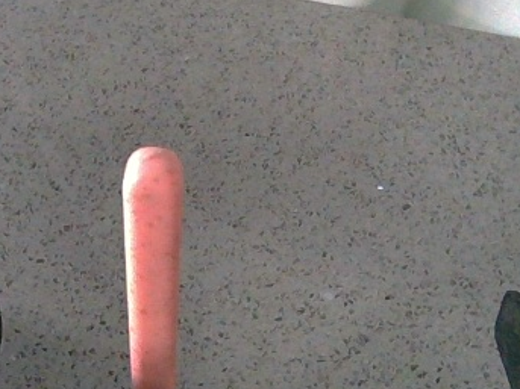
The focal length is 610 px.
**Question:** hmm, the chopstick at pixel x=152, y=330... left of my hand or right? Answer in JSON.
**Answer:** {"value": "left"}

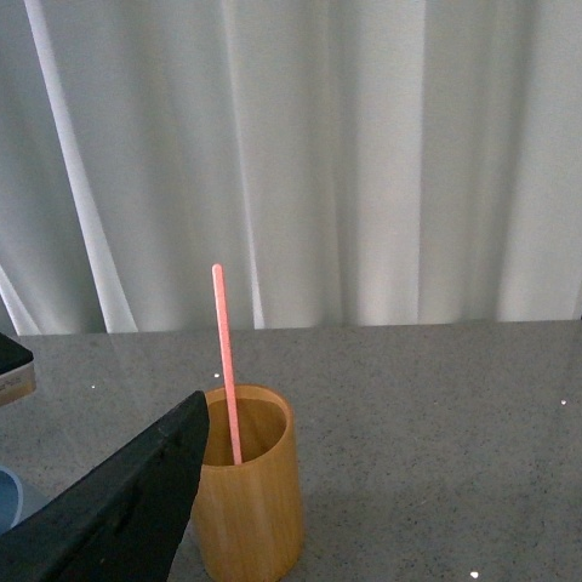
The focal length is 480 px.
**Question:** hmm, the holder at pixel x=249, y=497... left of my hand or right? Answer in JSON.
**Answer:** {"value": "left"}

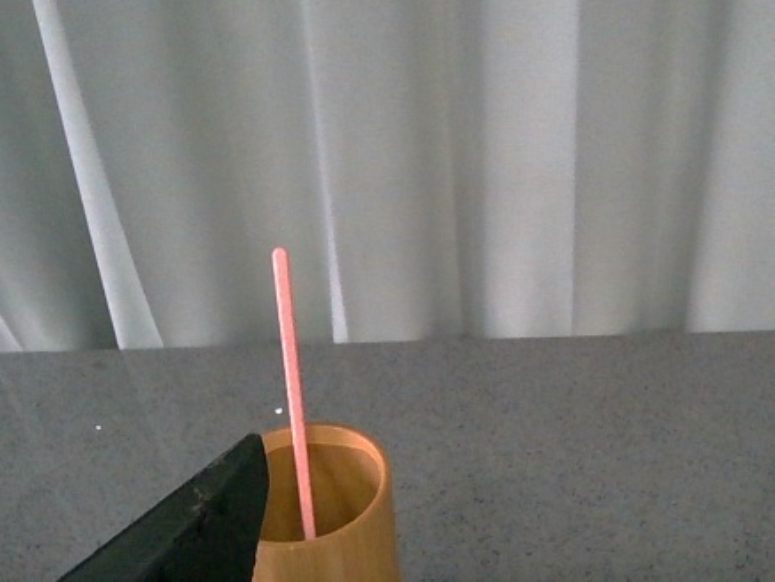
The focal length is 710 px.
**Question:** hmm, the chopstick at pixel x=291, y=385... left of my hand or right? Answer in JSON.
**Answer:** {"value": "left"}

